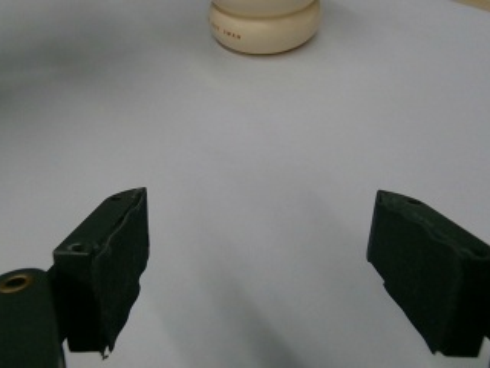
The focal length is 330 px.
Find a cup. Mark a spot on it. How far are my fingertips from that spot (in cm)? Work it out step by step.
Where the fingertips would meet: at (252, 203), depth ≈ 11.2 cm
Cup: at (265, 23), depth ≈ 27.1 cm
Forward = object depth - fingertip depth = 27.1 - 11.2 = 15.9 cm
Right of the fingertips ≈ 2.3 cm
Down from the fingertips ≈ -13.7 cm
Straight-line distance = √(forward² + right² + down²) = √(15.9² + 2.3² + (-13.7)²) = 21.1 cm
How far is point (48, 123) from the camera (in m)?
0.264
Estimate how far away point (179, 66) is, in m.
0.297
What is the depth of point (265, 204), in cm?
19.7
